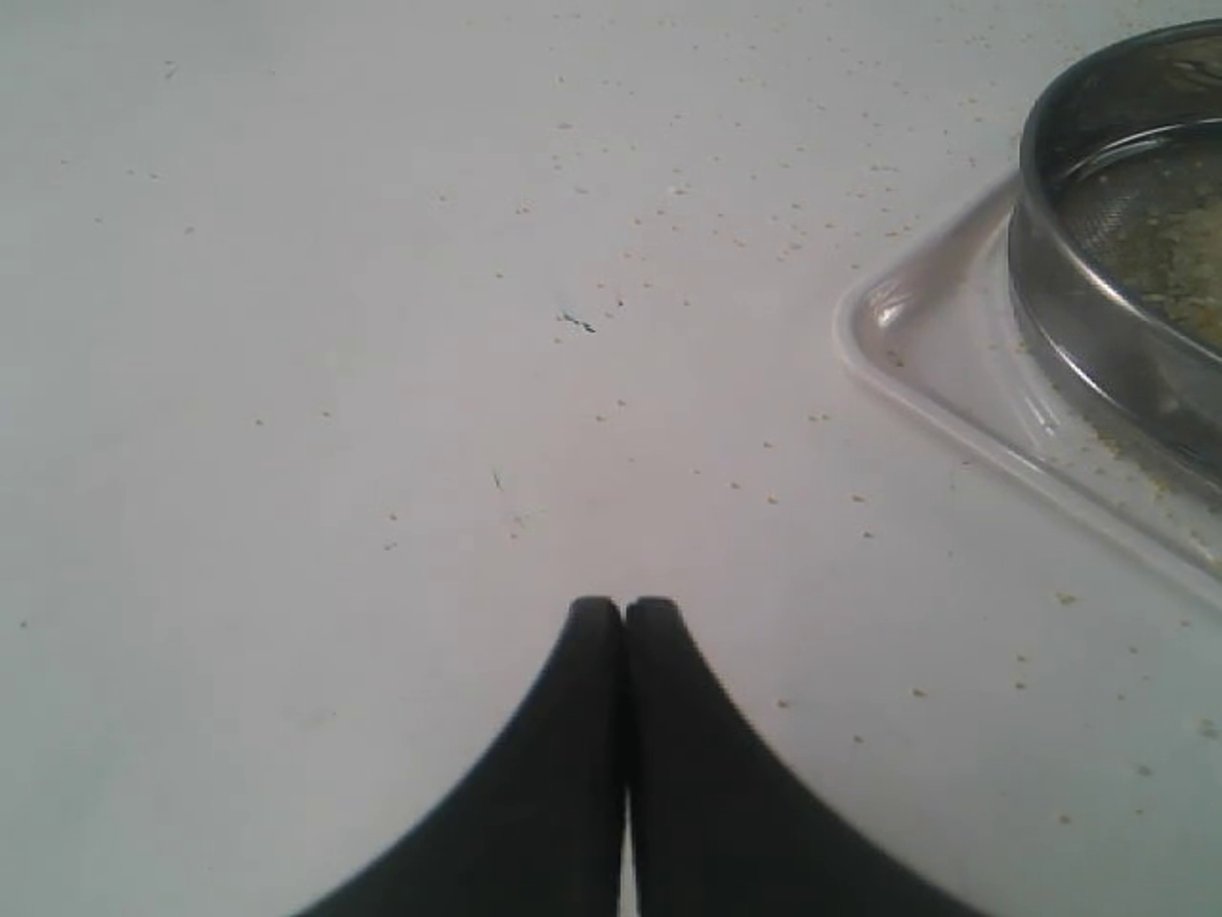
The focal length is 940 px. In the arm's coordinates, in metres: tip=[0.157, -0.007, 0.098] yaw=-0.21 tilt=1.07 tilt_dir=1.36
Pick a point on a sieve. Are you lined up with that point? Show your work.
Sieve: pixel (1117, 211)
Where the gripper would land if lowered vertically: (607, 894)
Error right in the image ~ 0.177 m
Error up in the image ~ 0.217 m
Image right, in the arm's axes = (cos(yaw), sin(yaw)) = (cos(-0.21), sin(-0.21)) = (0.978, -0.208)
Image up, in the arm's axes = (-sin(yaw), cos(yaw)) = (0.208, 0.978)
Move = error right * image right + error up * image up = 0.177 * (0.978, -0.208) + 0.217 * (0.208, 0.978) = (0.218, 0.175) m
Goal = tip + move = (0.157, -0.007) + (0.218, 0.175) = (0.375, 0.168) m
Distance to move = sqrt(0.218**2 + 0.175**2) = 0.280 m
Lined up (within 0.02 m)? 0.280 >= 0.02, so no
